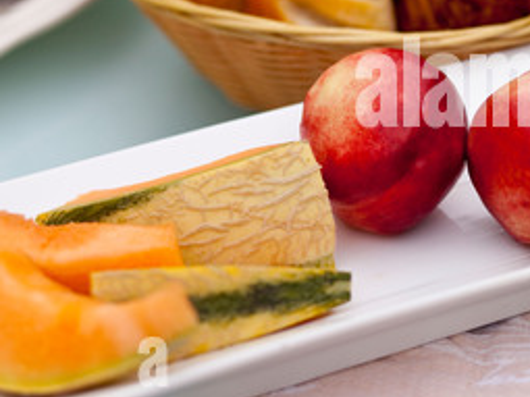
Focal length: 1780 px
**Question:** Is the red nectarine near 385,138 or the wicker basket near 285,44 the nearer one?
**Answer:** red nectarine

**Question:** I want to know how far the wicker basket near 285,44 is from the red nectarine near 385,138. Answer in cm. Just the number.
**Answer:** 12.3

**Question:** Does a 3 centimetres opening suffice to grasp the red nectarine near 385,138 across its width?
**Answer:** No

